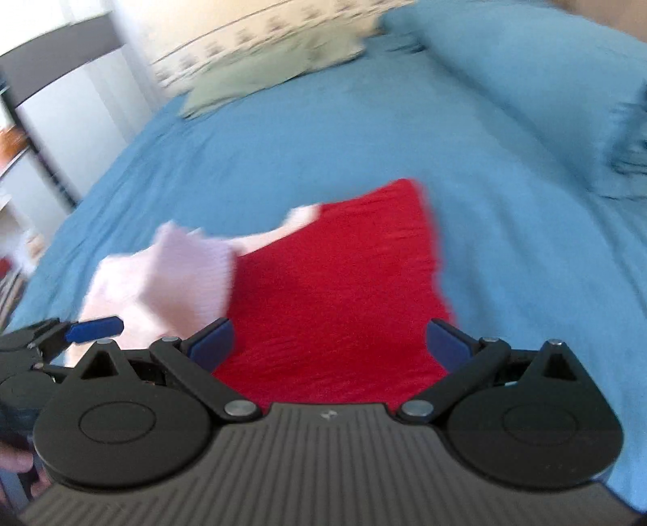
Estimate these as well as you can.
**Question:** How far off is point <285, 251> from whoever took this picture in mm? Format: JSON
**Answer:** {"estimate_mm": 278}

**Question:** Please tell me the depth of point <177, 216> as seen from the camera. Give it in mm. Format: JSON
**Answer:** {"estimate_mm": 444}

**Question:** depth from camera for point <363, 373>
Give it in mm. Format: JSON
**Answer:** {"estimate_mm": 193}

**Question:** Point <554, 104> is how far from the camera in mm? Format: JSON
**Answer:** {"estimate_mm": 281}

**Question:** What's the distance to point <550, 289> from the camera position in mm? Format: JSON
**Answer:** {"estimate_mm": 208}

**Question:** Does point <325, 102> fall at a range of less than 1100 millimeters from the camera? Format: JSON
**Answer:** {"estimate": true}

